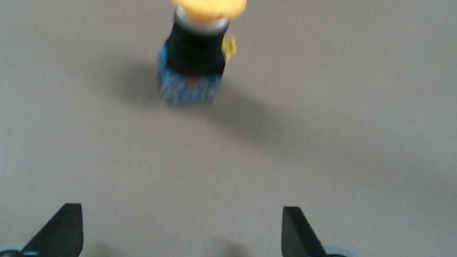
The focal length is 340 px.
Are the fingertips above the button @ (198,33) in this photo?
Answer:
no
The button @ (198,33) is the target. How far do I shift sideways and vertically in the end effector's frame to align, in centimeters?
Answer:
right: 0.7 cm, up: 9.4 cm
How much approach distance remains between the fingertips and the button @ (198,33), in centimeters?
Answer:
1.6 cm
